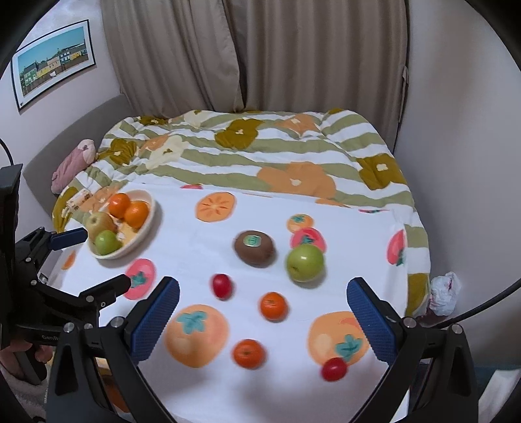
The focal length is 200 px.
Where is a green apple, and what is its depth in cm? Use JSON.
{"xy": [304, 260], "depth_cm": 24.9}
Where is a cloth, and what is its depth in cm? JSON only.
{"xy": [190, 370], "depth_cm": 19.9}
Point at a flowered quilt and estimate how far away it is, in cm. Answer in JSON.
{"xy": [331, 157], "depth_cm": 71.6}
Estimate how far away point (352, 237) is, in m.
0.318
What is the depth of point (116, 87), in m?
1.076
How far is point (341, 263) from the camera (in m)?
0.289
